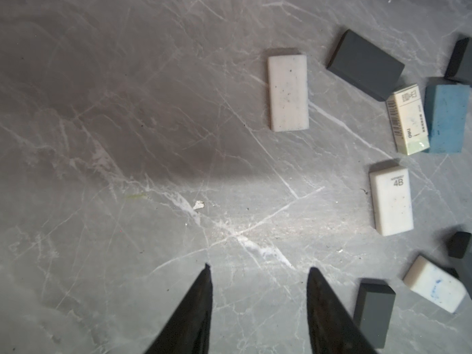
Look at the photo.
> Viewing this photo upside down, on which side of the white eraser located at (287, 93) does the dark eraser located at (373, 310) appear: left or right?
left
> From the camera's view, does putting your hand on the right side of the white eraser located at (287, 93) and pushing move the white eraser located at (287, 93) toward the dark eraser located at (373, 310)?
no
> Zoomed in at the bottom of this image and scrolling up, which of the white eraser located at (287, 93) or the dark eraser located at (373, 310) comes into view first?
the dark eraser
